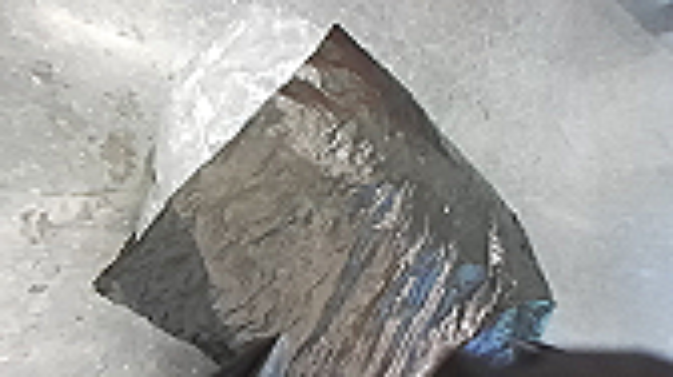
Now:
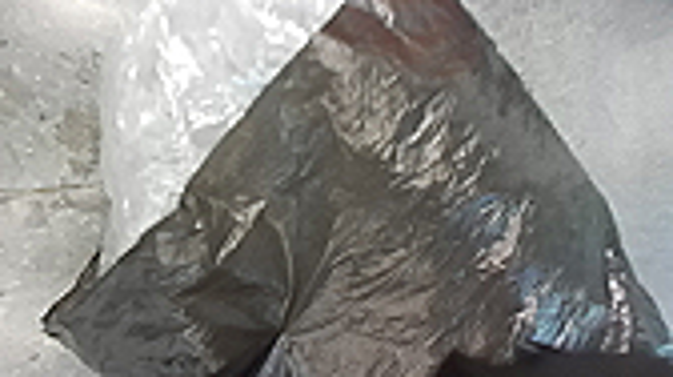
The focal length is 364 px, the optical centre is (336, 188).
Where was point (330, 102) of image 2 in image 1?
[282, 127]
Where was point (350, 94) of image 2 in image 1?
[293, 123]
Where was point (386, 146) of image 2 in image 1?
[316, 157]
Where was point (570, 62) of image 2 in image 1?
[526, 91]
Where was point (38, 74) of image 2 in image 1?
[89, 107]
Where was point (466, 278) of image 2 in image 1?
[367, 237]
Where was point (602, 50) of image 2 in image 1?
[557, 80]
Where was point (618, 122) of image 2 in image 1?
[575, 143]
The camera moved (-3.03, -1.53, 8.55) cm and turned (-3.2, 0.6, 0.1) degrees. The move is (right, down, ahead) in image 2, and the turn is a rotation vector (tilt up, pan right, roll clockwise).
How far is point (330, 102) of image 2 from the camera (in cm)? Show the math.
In image 1: (282, 127)
Lens distortion: small
With the camera's turn undone = (282, 127) rotated by (3.2, -0.6, -0.1) degrees = (277, 106)
Shift in x = 277 - 330 = -53 px
Pixels from centre = 277 - 336 = -59 px
Depth = (focal length * move right - pixels from centre * move ahead) / shift = (364 * (-3.03) - (-59) * 8.55) / (-53) = (-1102.92 - (-504.45)) / (-53) = -598.47 / (-53) = 11.3 cm
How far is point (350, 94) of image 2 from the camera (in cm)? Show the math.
In image 1: (293, 123)
Lens distortion: small
With the camera's turn undone = (293, 123) rotated by (3.2, -0.6, -0.1) degrees = (288, 102)
Shift in x = 288 - 350 = -62 px
Pixels from centre = 288 - 336 = -48 px
Depth = (focal length * move right - pixels from centre * move ahead) / shift = (364 * (-3.03) - (-48) * 8.55) / (-62) = (-1102.92 - (-410.4)) / (-62) = -692.52 / (-62) = 11.2 cm
